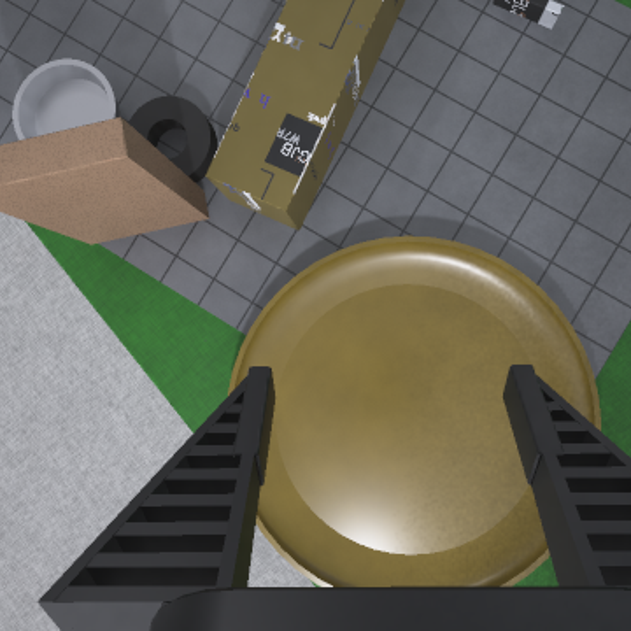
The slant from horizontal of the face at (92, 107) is 0°.
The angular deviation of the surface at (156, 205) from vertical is 0°.
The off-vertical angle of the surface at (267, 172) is 90°.
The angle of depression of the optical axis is 82°.
